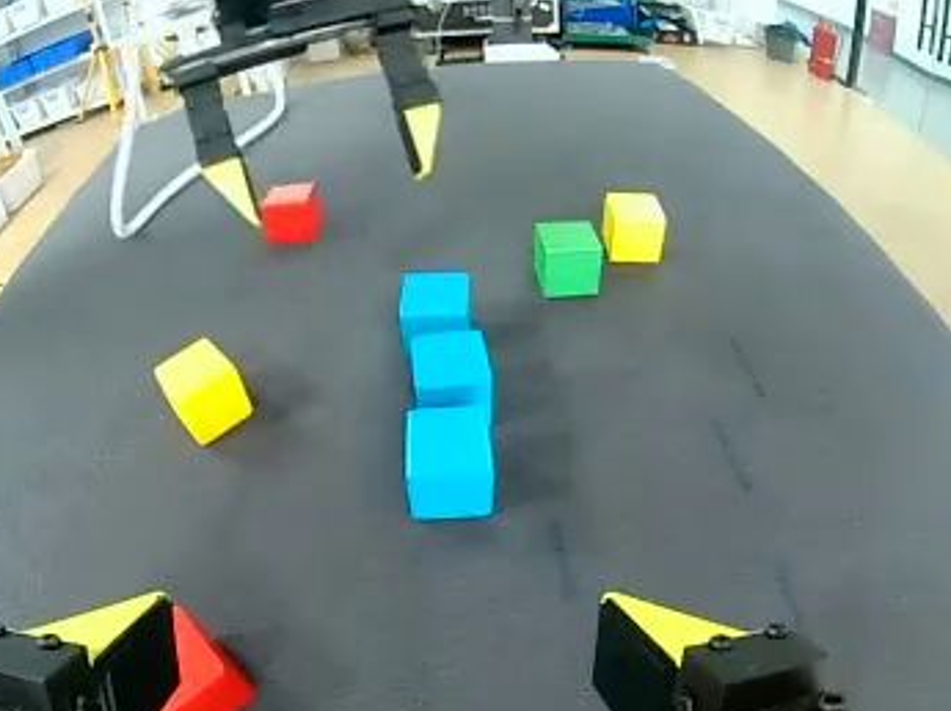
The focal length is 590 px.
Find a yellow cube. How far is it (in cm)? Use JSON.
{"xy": [202, 384], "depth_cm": 23.9}
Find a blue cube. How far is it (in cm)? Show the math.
Pixel: (447, 439)
Opposite edges: (450, 406), (450, 519)
Size in the image = 519 − 406 = 113 px
Physical size ≈ 4.1 cm
Depth = focal length × physical size / size in the image = 590 × 4.1 / 113 = 21.4 cm
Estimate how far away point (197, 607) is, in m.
0.20
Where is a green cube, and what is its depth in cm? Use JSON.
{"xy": [569, 252], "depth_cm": 27.8}
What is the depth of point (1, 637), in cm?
6.3
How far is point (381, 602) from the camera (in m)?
0.20
